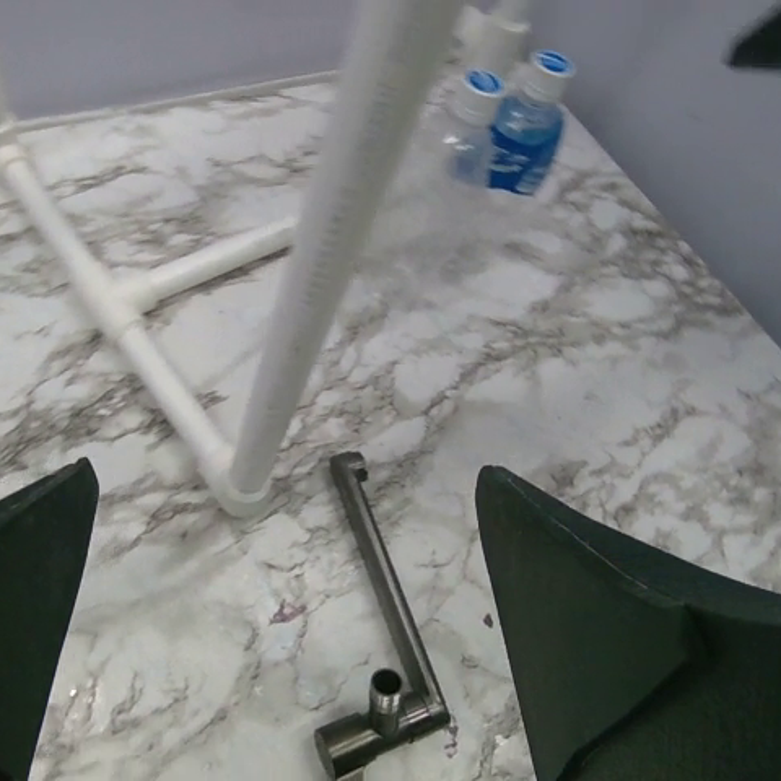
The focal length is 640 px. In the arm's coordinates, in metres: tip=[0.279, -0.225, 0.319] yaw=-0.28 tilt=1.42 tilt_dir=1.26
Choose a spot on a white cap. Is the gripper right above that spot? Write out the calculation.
White cap: at (549, 72)
Spot straight below the gripper: (210, 671)
Gap right in the image ≈ 0.192 m
Gap up in the image ≈ 0.364 m
Image right, in the arm's axes = (cos(yaw), sin(yaw)) = (cos(-0.28), sin(-0.28)) = (0.961, -0.276)
Image up, in the arm's axes = (-sin(yaw), cos(yaw)) = (0.276, 0.961)
Move = gap right × image right + gap up × image up = 0.192 × (0.961, -0.276) + 0.364 × (0.276, 0.961) = (0.285, 0.297) m
Target = tip + move = (0.279, -0.225) + (0.285, 0.297) = (0.564, 0.072) m
Distance to move = √(0.285² + 0.297²) = 0.412 m
Lined up (within 0.02 m)? 0.412 ≥ 0.02, so no
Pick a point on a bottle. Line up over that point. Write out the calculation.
Bottle: at (527, 126)
Spot straight below the gripper: (210, 671)
Gap right in the image ≈ 0.197 m
Gap up in the image ≈ 0.364 m
Image right, in the arm's axes = (cos(yaw), sin(yaw)) = (cos(-0.28), sin(-0.28)) = (0.961, -0.276)
Image up, in the arm's axes = (-sin(yaw), cos(yaw)) = (0.276, 0.961)
Move = gap right × image right + gap up × image up = 0.197 × (0.961, -0.276) + 0.364 × (0.276, 0.961) = (0.290, 0.295) m
Target = tip + move = (0.279, -0.225) + (0.290, 0.295) = (0.569, 0.070) m
Distance to move = √(0.290² + 0.295²) = 0.414 m
Lined up to begin with (within 0.02 m)? 0.414 ≥ 0.02, so no
